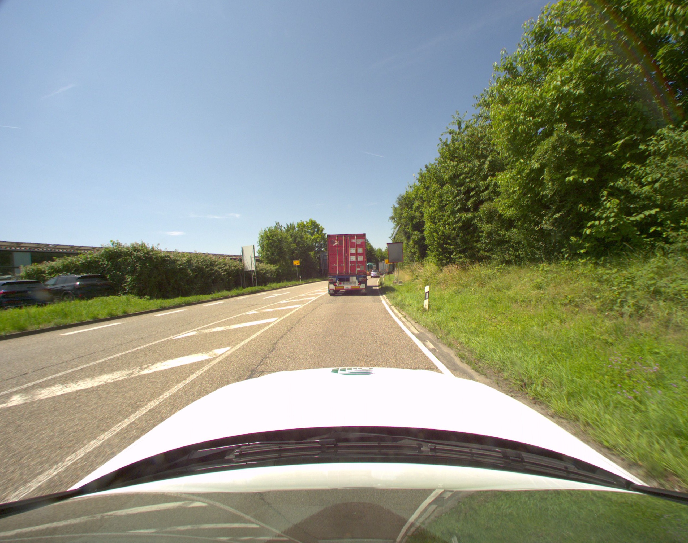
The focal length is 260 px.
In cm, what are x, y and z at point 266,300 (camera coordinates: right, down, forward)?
(-467, 167, 1451)

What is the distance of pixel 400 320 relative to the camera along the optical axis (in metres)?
7.78

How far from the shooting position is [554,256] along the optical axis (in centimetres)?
800

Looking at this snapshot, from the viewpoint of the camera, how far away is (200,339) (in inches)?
233

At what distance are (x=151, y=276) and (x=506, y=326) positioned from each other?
58.2ft

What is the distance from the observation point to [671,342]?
11.6 feet

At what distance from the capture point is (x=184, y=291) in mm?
16373

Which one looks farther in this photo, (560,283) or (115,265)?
(115,265)

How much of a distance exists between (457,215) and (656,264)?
24.6 ft

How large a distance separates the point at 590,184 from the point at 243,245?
943 inches

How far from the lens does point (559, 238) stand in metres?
7.91

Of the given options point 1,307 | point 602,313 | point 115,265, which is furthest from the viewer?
point 115,265

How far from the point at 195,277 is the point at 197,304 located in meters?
5.27

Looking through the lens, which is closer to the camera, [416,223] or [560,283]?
[560,283]

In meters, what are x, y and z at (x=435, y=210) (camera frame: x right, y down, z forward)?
(5.29, -3.61, 15.74)

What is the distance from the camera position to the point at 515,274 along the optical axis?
9143 mm

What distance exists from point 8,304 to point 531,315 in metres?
17.9

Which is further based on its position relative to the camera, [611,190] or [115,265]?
[115,265]

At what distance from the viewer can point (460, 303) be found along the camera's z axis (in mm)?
9498

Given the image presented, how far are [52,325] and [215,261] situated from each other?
43.0ft

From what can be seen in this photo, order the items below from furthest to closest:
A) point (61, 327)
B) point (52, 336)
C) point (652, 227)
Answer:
point (61, 327) > point (52, 336) > point (652, 227)

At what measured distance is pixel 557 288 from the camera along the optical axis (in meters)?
6.42

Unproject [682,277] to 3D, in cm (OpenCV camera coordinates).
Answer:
(531, 12, 410)
